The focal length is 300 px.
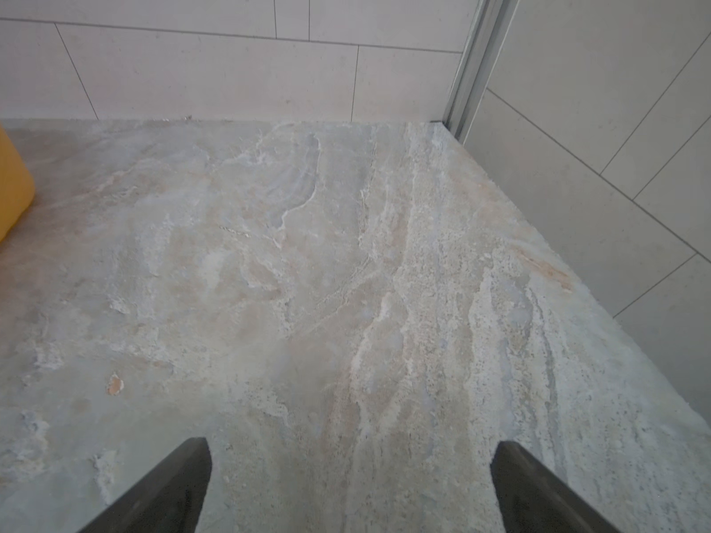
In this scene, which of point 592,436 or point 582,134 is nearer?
point 592,436

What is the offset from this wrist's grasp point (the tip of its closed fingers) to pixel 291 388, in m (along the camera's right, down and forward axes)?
(-0.036, 0.010, 0.076)

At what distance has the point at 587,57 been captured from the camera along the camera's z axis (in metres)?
0.300

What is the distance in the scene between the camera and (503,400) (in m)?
0.180

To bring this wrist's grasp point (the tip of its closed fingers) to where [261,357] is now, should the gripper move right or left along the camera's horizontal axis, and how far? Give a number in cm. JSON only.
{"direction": "left", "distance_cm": 5.6}

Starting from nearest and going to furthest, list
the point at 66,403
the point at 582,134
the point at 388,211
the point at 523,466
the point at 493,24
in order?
the point at 523,466 → the point at 66,403 → the point at 388,211 → the point at 582,134 → the point at 493,24

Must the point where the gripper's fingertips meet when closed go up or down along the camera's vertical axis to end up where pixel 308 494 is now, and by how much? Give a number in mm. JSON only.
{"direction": "down", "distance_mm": 46}

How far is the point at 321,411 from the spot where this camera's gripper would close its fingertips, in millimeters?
75

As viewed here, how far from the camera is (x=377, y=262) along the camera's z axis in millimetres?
243

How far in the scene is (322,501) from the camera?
13.6 centimetres

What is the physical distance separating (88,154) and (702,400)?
22.25 inches

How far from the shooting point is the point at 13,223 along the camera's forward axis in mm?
218

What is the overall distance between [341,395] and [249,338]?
0.219 ft

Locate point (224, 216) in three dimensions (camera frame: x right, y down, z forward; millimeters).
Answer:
(-112, -39, 255)

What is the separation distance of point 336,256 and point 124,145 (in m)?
0.255

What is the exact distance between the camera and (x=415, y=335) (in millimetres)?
202

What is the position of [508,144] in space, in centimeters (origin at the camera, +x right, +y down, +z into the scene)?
(19.6, -14.5, 39.8)

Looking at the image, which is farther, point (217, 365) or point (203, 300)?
point (203, 300)

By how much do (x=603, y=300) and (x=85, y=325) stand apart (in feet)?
1.397

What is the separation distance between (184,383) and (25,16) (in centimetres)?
39.2

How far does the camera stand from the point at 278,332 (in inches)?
7.52

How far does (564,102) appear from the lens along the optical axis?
1.067ft

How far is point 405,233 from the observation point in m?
0.270

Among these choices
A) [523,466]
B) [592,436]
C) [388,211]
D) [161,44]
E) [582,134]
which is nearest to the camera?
[523,466]

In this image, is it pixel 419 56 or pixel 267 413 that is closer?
pixel 267 413

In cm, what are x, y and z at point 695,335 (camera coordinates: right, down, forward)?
(26.1, 5.0, 23.3)

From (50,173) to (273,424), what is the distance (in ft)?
0.982
